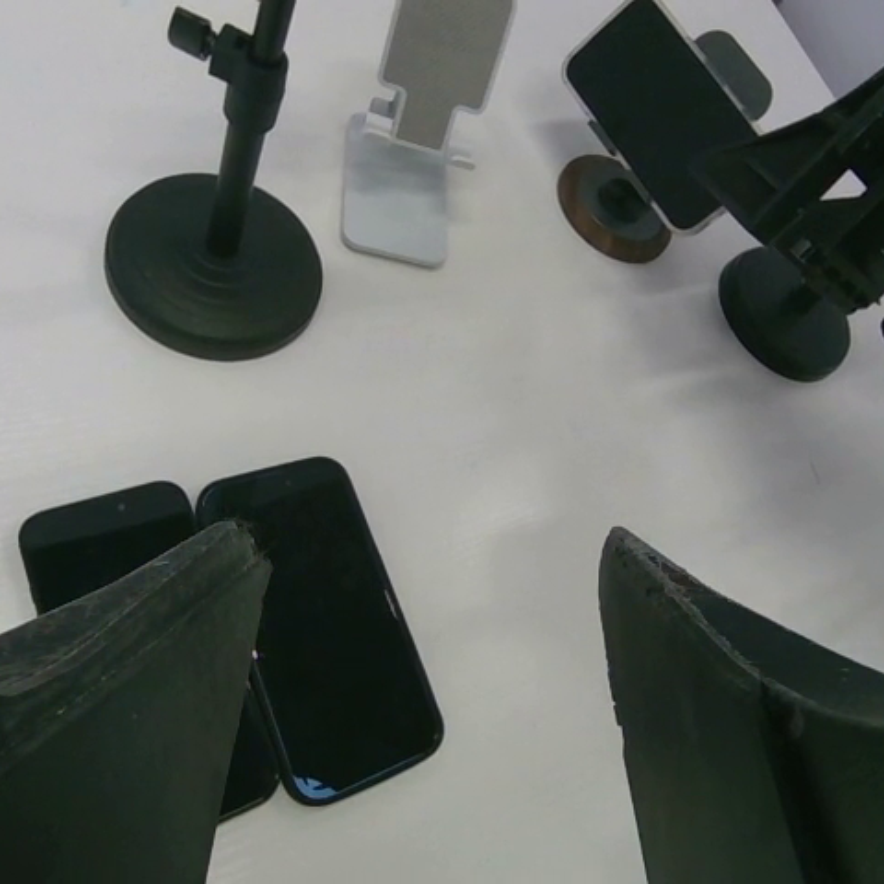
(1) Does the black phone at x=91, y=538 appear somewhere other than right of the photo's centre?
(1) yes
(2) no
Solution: 1
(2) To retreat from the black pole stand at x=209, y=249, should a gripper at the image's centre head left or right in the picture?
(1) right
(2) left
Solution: 1
